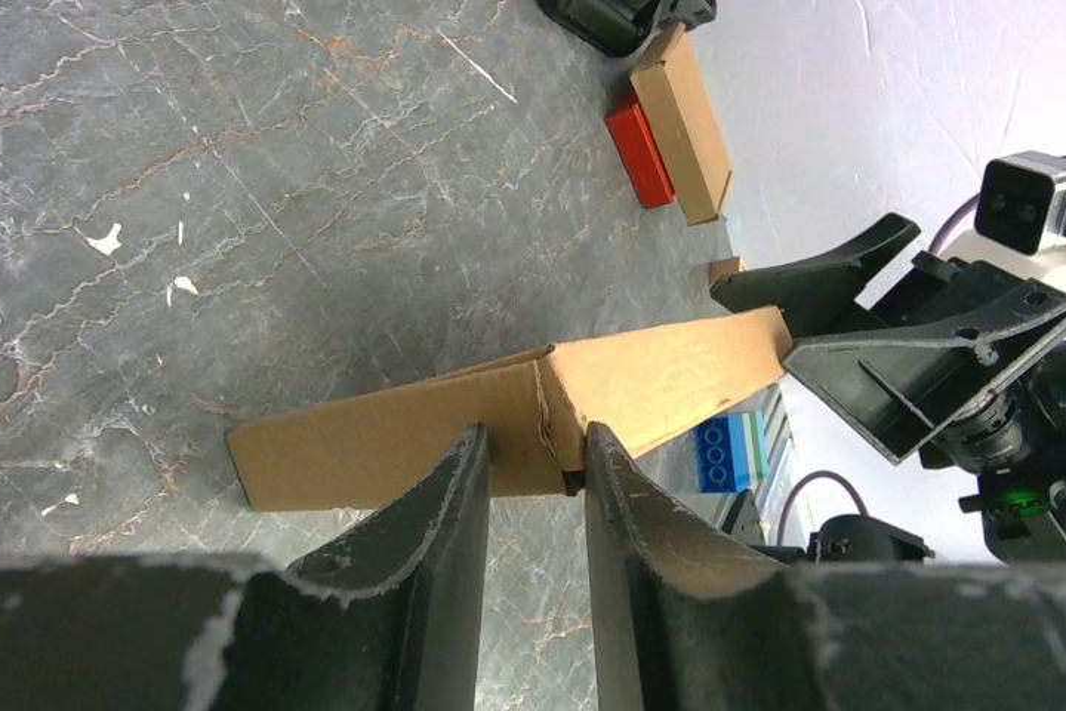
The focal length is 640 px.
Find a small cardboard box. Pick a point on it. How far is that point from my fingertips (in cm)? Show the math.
Where the fingertips would meet: at (534, 437), depth: about 14.9 cm
Small cardboard box: at (335, 455), depth: about 18.9 cm
Forward = object depth - fingertip depth = 18.9 - 14.9 = 4.0 cm
Right of the fingertips: about -5.9 cm
Down from the fingertips: about 1.0 cm
Total distance = sqrt(forward^2 + right^2 + down^2) = sqrt(4.0^2 + (-5.9)^2 + 1.0^2) = 7.2 cm
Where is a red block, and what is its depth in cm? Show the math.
Location: (627, 119)
Opposite edges: (619, 104), (660, 204)
Apparent size = sqrt((660 - 619)^2 + (204 - 104)^2) = 108 px
Real size: about 8.3 cm
Distance from the camera = focal length * real size / apparent size = 640 * 8.3 / 108 = 49.2 cm
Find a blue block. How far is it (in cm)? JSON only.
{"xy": [730, 448], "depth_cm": 53.4}
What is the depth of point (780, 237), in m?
0.718
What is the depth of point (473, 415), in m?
0.158
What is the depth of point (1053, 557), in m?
0.355
